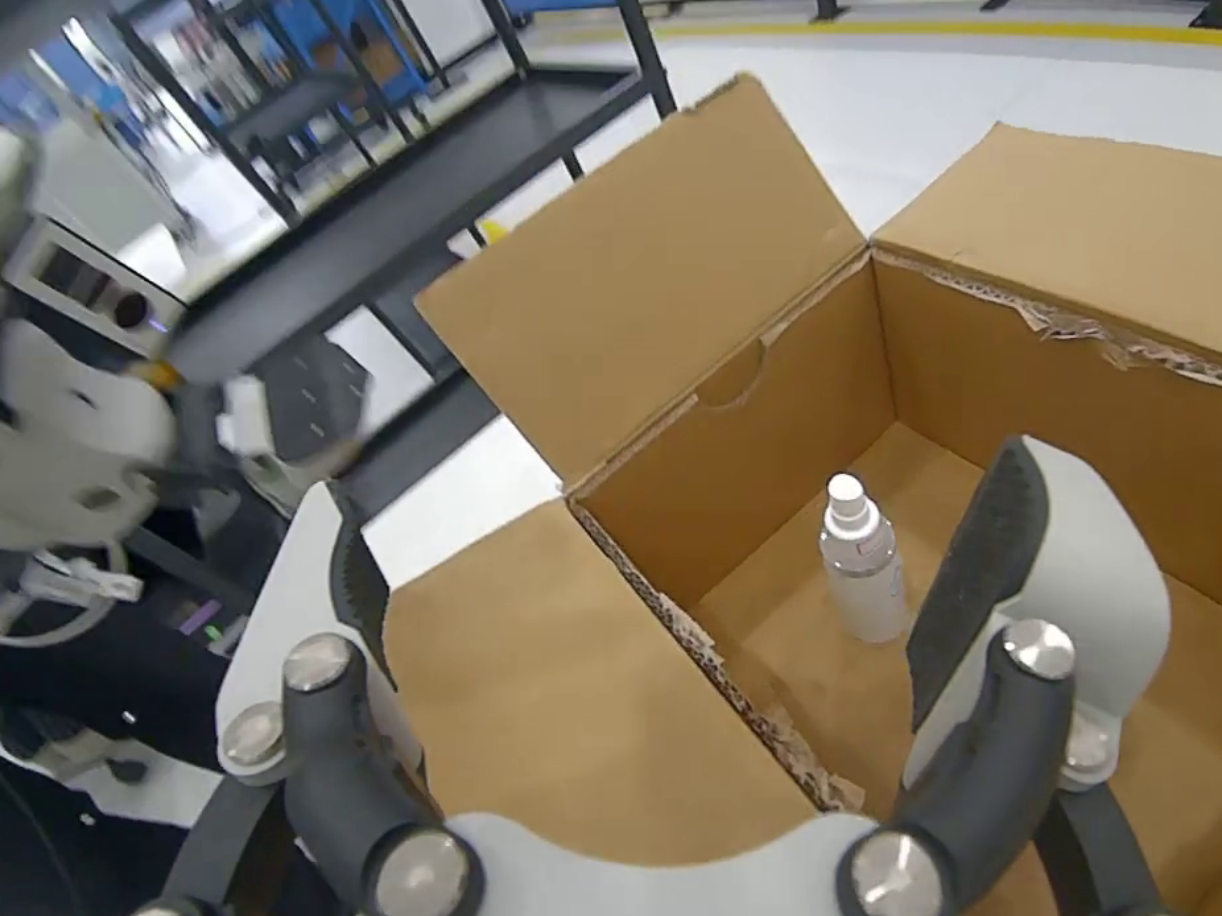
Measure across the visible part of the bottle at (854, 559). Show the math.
True span ≈ 3.7 cm
Edges: (824, 567), (897, 550)
Span in pixels = √((897 − 824)² + (567 − 550)²) = 75 px
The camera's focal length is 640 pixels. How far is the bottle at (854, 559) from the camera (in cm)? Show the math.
Distance from the camera = focal length × true span / span in pixels = 640 × 3.7 / 75 = 31.6 cm
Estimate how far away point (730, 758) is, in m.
0.21
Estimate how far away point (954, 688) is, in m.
0.08
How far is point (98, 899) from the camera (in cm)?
53.3
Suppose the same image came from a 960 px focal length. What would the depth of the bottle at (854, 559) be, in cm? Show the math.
Distance from the camera = focal length × true span / span in pixels = 960 × 3.7 / 75 = 47.4 cm
